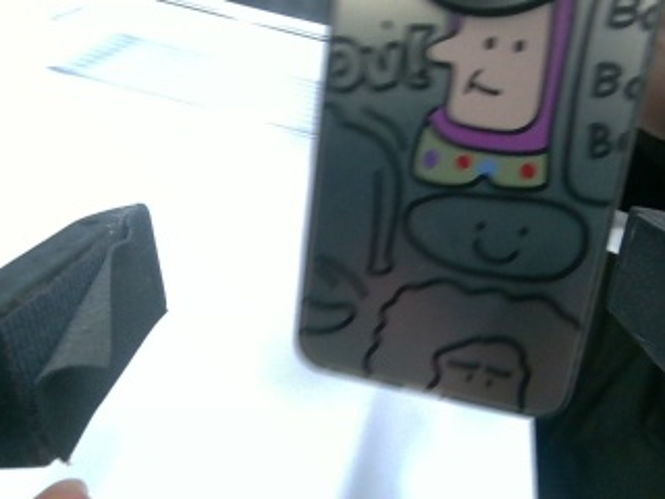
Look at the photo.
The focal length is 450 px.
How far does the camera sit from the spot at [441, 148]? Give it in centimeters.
Approximately 11 cm.
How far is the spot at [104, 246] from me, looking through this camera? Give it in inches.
It's about 3 in away.
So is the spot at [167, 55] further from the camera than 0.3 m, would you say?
yes
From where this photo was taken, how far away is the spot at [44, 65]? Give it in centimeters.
Approximately 38 cm.
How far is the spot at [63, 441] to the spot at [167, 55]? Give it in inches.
Straight line: 17 in.
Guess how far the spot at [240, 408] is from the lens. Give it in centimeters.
I'd estimate 18 cm.
